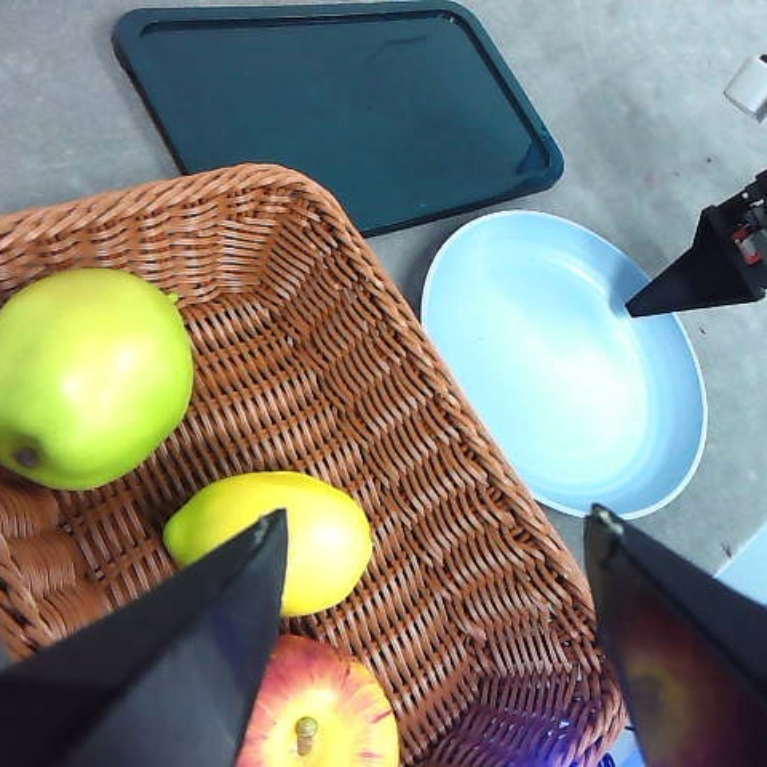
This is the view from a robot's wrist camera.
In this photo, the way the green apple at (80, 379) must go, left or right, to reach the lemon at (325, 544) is right.
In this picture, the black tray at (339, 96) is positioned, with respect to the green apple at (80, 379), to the right.
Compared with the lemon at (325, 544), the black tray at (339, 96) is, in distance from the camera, farther.
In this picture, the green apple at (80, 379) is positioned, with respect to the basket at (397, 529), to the left.
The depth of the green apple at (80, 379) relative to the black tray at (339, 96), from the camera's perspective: closer.
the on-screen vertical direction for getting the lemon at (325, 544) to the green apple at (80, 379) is up
